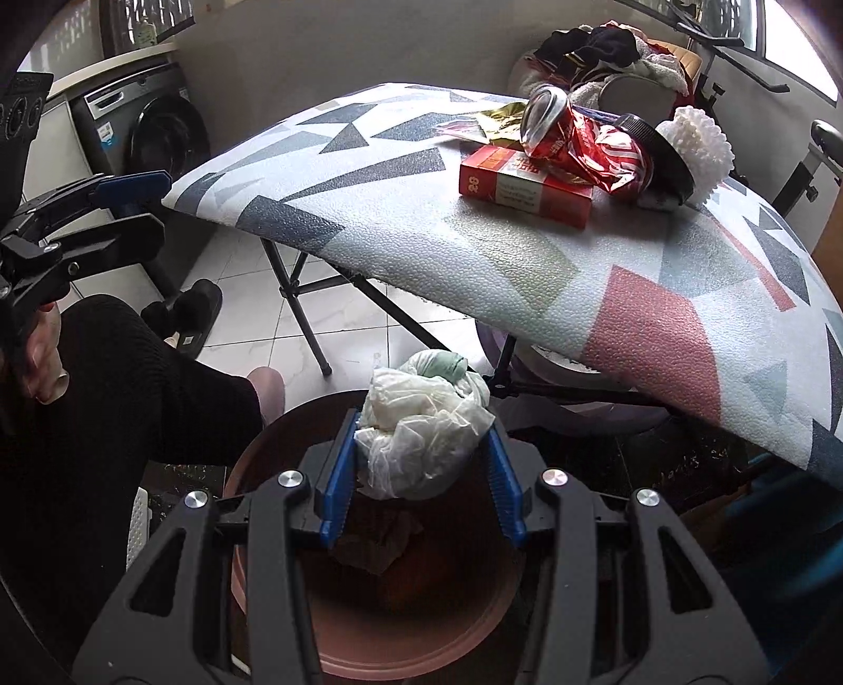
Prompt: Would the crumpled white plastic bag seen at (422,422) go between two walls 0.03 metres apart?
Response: No

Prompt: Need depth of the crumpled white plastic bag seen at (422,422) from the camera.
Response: 104 millimetres

